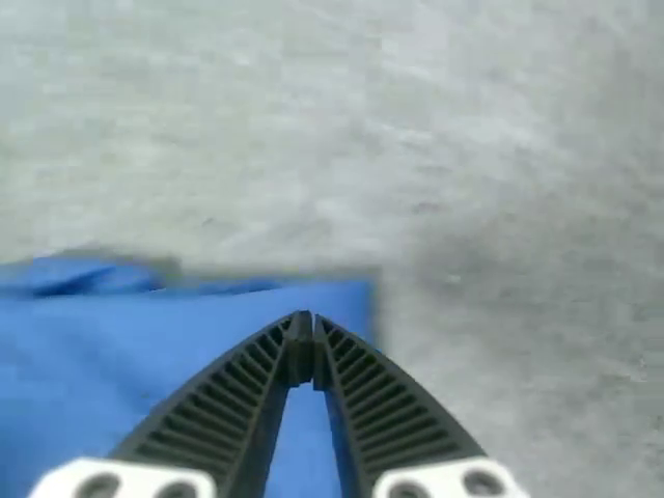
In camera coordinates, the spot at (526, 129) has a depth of 16.6 centimetres.
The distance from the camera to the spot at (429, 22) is 17.2 centimetres.
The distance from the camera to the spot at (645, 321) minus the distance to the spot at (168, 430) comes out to 7.5 centimetres.
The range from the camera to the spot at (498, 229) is 16.8 centimetres.
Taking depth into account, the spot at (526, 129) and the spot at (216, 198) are 11.9 centimetres apart.
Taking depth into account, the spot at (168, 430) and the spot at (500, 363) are 12.0 centimetres apart.
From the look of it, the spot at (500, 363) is 16.6 centimetres from the camera.
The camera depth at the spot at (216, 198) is 18.5 centimetres.
